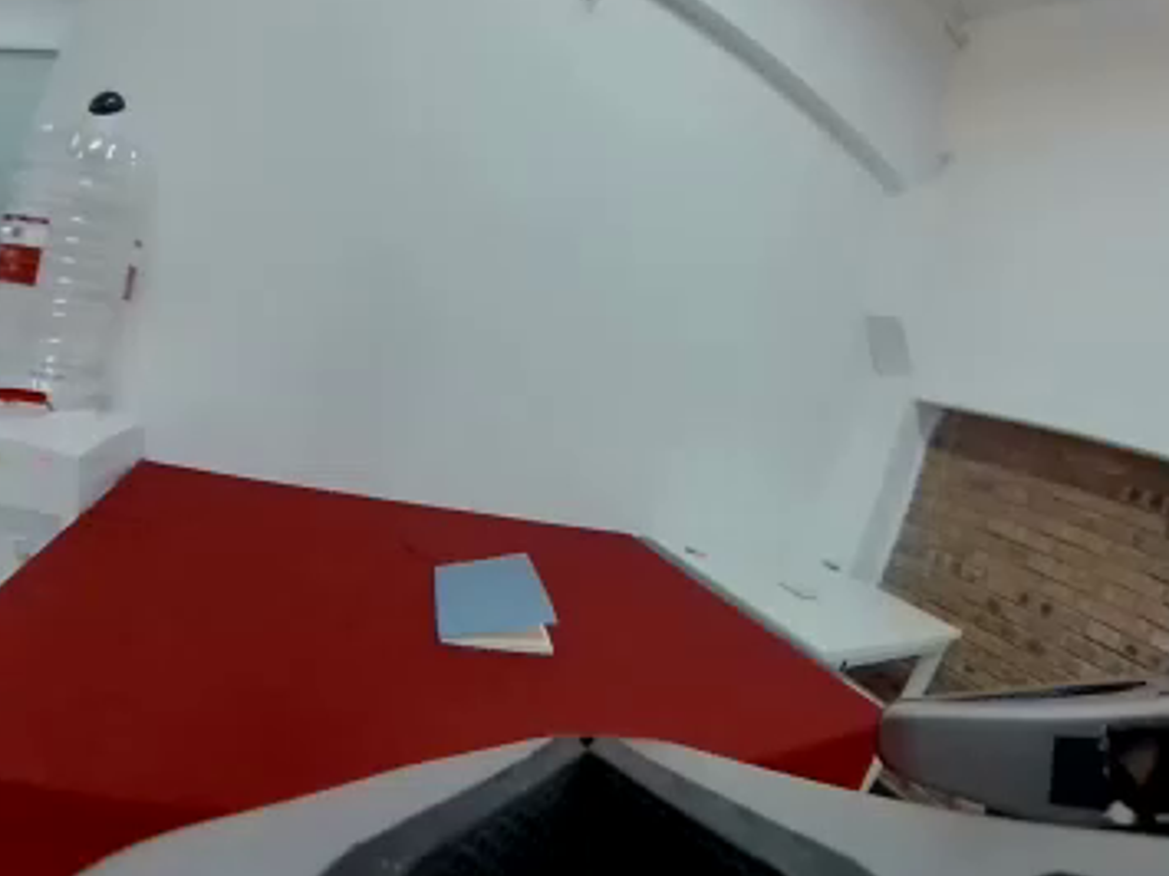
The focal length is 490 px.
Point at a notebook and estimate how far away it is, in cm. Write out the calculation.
Position in the image: (495, 604)
Edges: (436, 604), (551, 604)
Apparent size = 551 - 436 = 115 px
True size ≈ 16.0 cm
Distance from the camera = focal length × true size / apparent size = 490 × 16.0 / 115 = 68.2 cm
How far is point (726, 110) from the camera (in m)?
1.096
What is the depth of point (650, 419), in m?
1.276
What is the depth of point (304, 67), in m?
0.712
